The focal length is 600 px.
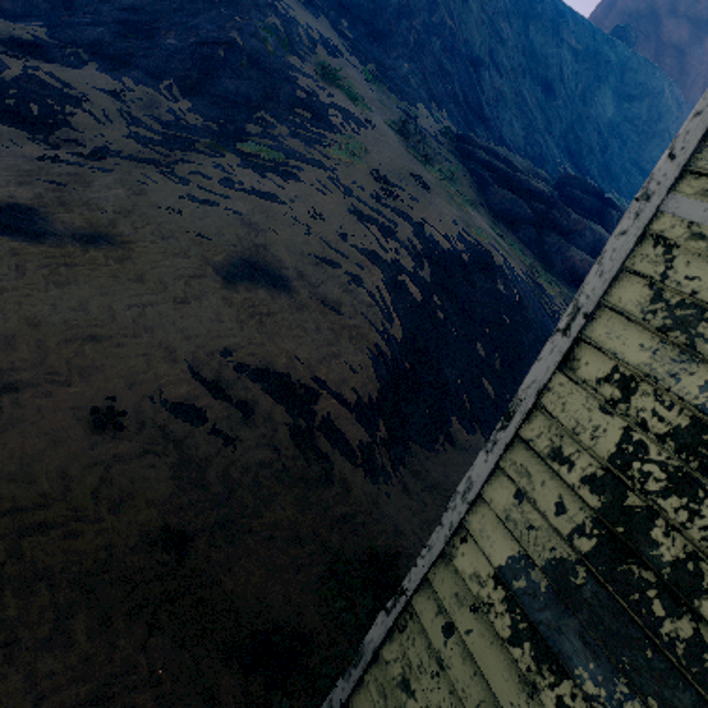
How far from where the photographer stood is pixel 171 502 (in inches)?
286

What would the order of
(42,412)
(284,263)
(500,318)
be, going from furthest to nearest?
(500,318)
(284,263)
(42,412)

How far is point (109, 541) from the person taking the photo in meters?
6.36

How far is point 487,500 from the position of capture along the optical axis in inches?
133

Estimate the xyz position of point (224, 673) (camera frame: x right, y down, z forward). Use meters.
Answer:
(-1.14, 2.89, 5.50)

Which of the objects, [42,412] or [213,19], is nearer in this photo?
[42,412]

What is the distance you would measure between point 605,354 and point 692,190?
2.98 feet

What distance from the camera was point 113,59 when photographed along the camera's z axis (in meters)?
20.5

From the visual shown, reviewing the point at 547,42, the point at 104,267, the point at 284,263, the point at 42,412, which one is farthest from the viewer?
the point at 547,42

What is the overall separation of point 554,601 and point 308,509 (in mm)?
5941

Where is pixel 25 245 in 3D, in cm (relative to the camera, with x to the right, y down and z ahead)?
(-504, -168, 1004)

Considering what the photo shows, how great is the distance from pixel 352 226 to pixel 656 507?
13.8m

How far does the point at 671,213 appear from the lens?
2.91m

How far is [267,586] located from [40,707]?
2585mm

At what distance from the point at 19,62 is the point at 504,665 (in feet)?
65.4

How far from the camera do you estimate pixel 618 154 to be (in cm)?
5683

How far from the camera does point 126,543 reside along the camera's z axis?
644 cm

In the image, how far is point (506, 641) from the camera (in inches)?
117

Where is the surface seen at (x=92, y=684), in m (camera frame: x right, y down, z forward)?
(-2.02, 2.61, 4.90)

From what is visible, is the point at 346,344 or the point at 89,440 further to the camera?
the point at 346,344

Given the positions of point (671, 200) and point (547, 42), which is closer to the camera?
point (671, 200)

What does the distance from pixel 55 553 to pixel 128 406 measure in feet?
7.88

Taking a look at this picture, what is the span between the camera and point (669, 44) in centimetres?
7364
